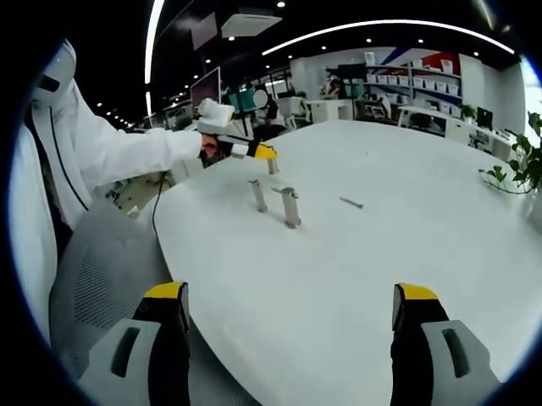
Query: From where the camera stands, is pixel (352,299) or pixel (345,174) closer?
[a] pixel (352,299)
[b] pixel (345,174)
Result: [a]
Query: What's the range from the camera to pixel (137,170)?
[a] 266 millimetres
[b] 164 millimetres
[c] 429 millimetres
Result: [a]
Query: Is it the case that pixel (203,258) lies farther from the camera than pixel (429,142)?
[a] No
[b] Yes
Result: [a]
